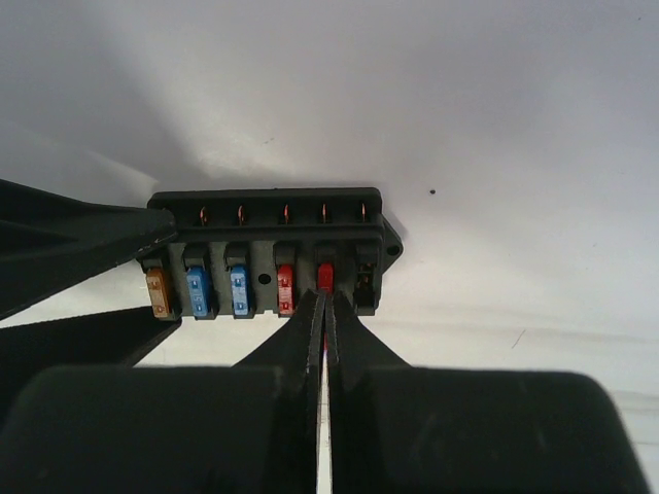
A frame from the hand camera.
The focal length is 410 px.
Query: From where this photo was taken, how far away is pixel (33,233)?
Result: about 11.2 cm
Query: From where this photo was taken, how far away is pixel (22,138)?
Result: about 15.3 cm
Query: From where this photo was taken, how far away is pixel (139,80)?
Result: about 14.4 cm
Query: From where this photo was taken, how far away is pixel (322,292)?
Result: about 14.1 cm
Query: From where this photo was taken, how far away is pixel (358,260)?
Result: about 15.4 cm
Query: From where this photo was taken, how far away is pixel (42,359)?
Result: about 13.5 cm
Query: Work out how far pixel (552,142) is from the camera's viewpoint.
Result: about 16.0 cm
Query: How far is pixel (42,359) located from pixel (139,80)?
Result: about 10.2 cm
